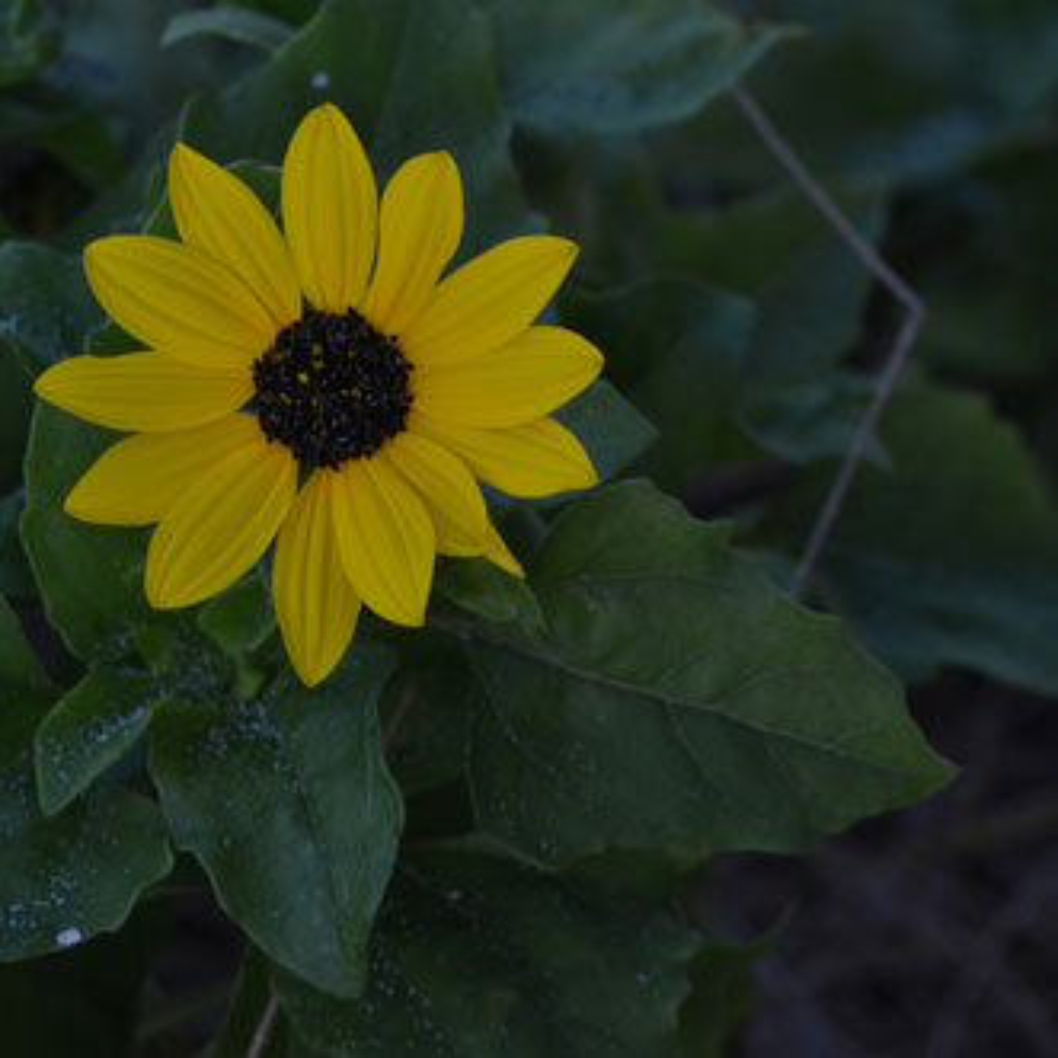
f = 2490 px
I'm curious how wide the green leaf at pixel 682,701 is.
(A) 8.1 cm
(B) 15.0 cm
(C) 4.4 cm
(D) 2.4 cm
C
What's the camera depth reading for the green leaf at pixel 682,701?
(A) 16.4 cm
(B) 33.7 cm
B
Compute the real length of the green leaf at pixel 682,701.
(A) 6.6 cm
(B) 3.6 cm
A
Please estimate the real-world length of the yellow petal at pixel 311,586, taking its longest visible dimension.
(A) 2.5 cm
(B) 5.3 cm
(C) 3.6 cm
A
